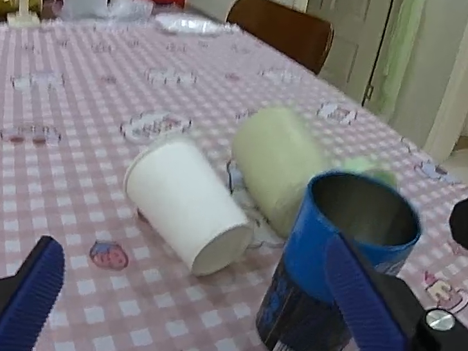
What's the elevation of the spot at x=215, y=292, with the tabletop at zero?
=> The spot at x=215, y=292 is 0.0 cm above the tabletop.
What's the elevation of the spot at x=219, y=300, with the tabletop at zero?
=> The spot at x=219, y=300 is 0.0 cm above the tabletop.
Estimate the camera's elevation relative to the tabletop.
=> The camera is 21.9 cm above the tabletop.
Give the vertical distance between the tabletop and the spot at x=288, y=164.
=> Measured up from the tabletop, the spot at x=288, y=164 is at 6.2 cm.
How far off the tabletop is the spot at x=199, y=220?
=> Relative to the tabletop, the height of the spot at x=199, y=220 is 4.8 cm.
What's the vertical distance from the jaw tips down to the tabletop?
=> The tool tip's height over the tabletop is 12.7 cm.
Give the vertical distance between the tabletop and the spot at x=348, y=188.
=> Measured up from the tabletop, the spot at x=348, y=188 is at 10.4 cm.
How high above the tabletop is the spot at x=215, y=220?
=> Relative to the tabletop, the height of the spot at x=215, y=220 is 5.0 cm.
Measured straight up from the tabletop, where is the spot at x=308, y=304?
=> Relative to the tabletop, the height of the spot at x=308, y=304 is 6.2 cm.
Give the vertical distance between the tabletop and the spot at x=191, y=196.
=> The spot at x=191, y=196 is 5.5 cm above the tabletop.
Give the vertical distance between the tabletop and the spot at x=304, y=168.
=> Relative to the tabletop, the height of the spot at x=304, y=168 is 6.4 cm.
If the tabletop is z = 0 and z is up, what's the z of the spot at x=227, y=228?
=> The spot at x=227, y=228 is 4.9 cm above the tabletop.
